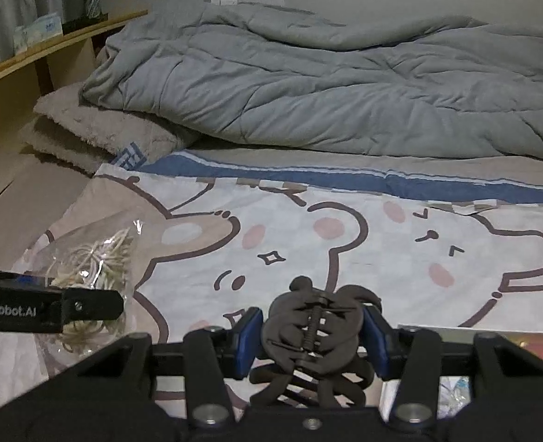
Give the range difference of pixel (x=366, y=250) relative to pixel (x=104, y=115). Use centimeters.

-26.2 cm.

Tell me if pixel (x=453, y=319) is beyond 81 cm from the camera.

No.

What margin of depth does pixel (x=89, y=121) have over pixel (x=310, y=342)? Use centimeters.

57.5 cm.

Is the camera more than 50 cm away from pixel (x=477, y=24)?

Yes.

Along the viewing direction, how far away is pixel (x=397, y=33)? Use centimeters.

84.3 cm.

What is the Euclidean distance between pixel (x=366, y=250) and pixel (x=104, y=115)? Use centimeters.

64.3 cm.

